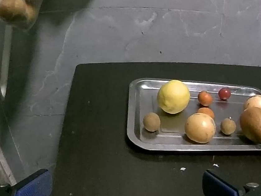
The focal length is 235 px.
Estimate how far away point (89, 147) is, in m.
0.33
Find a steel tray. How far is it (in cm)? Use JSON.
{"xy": [135, 103], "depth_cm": 39.5}
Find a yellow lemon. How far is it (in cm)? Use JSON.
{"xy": [173, 96], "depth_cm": 36.6}
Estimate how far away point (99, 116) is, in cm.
38.8
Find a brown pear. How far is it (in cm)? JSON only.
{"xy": [257, 125], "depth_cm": 31.7}
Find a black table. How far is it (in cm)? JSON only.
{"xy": [100, 181], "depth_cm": 28.3}
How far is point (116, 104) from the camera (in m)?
0.42
